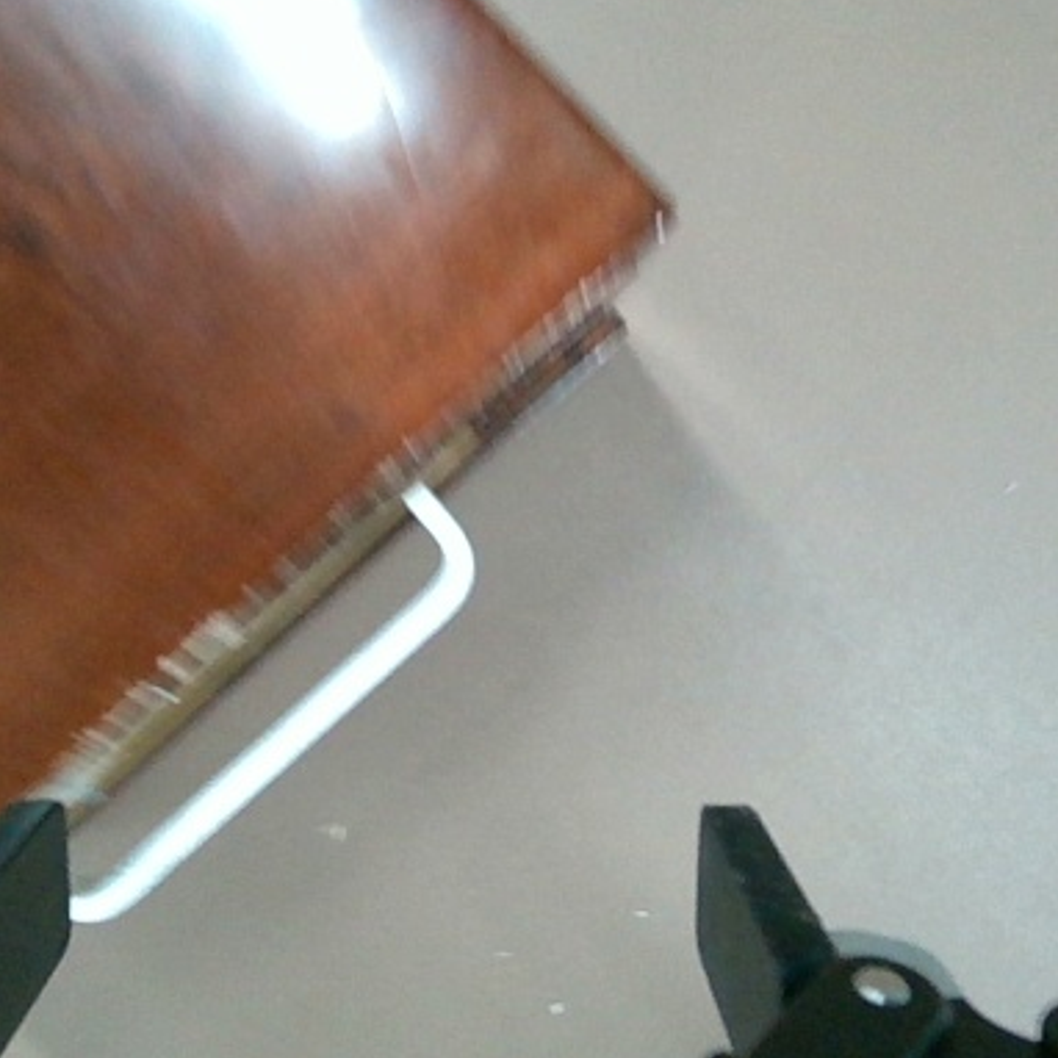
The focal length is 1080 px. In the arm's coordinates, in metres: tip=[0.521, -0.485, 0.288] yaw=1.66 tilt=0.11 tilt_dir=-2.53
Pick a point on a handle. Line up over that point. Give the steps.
Handle: pixel (98, 901)
Going straight down, the gripper lands at: (466, 607)
Error right in the picture ≈ -0.103 m
Error up in the picture ≈ -0.065 m
Picture right, in the arm's axes = (cos(yaw), sin(yaw)) = (cos(1.66), sin(1.66)) = (-0.089, 0.996)
Picture up, in the arm's axes = (-sin(yaw), cos(yaw)) = (-0.996, -0.089)
Move = error right × picture right + error up × picture up = -0.103 × (-0.089, 0.996) + (-0.065) × (-0.996, -0.089) = (0.074, -0.097) m
Target = tip + move = (0.521, -0.485) + (0.074, -0.097) = (0.595, -0.582) m
Length of the move = √(0.074² + (-0.097)²) = 0.122 m
Lined up before the move (within 0.02 m)? 0.122 ≥ 0.02, so no
